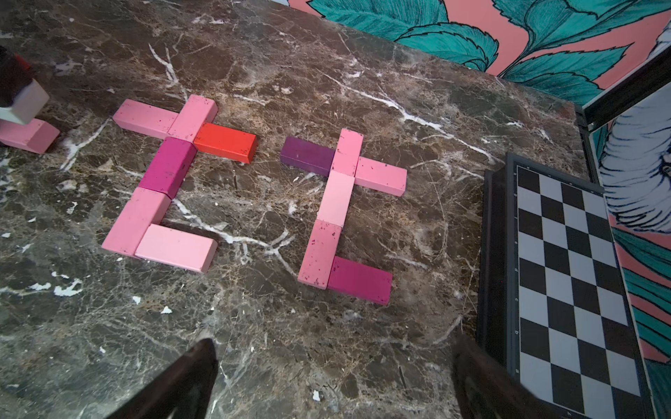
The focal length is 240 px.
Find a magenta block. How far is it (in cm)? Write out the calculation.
Position in the image: (355, 280)
Endpoints: (330, 272), (390, 290)
Apparent span = sqrt((390 - 330)^2 + (290 - 272)^2) = 63 px
Physical span ≈ 6.0 cm
Distance from the camera = focal length * physical span / apparent span = 240 * 6.0 / 63 = 22.9 cm
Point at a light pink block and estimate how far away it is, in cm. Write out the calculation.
Position in the image: (320, 252)
Endpoints: (311, 285), (330, 223)
Apparent span = sqrt((330 - 311)^2 + (285 - 223)^2) = 65 px
Physical span ≈ 6.1 cm
Distance from the camera = focal length * physical span / apparent span = 240 * 6.1 / 65 = 22.5 cm
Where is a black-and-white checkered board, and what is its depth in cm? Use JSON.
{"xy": [581, 367], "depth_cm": 20.5}
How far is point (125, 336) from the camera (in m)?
0.198
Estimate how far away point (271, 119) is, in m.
0.301
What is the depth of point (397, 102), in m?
0.343
